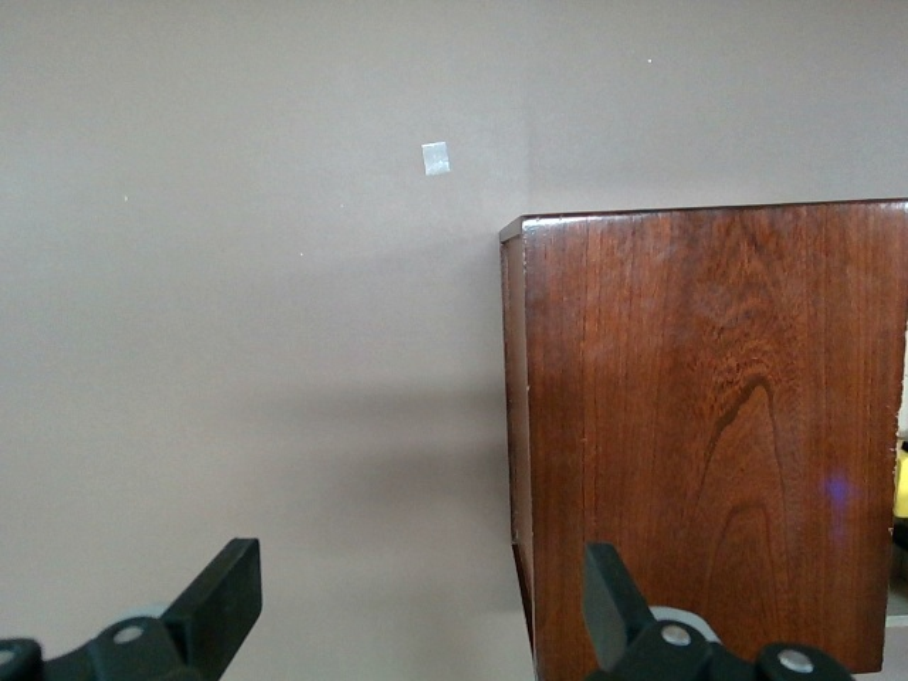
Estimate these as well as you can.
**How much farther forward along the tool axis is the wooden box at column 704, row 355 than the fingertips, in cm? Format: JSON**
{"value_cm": 20.3}

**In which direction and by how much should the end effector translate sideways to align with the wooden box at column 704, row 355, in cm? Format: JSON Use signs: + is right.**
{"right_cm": 17.3}

